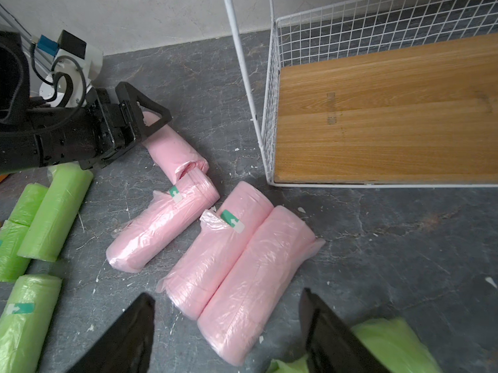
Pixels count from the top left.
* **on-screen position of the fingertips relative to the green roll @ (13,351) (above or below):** Above.
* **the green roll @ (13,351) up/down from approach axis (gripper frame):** 7 inches down.
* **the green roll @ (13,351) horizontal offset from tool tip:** 9 inches left.
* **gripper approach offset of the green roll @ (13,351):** 3 inches.
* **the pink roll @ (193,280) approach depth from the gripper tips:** 3 inches.
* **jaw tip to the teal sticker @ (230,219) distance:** 5 inches.
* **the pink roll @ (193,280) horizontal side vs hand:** Left.
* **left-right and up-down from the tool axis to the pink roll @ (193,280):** 1 inch left and 4 inches down.
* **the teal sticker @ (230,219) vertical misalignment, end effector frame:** 2 inches down.
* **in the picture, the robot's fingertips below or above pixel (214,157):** Below.
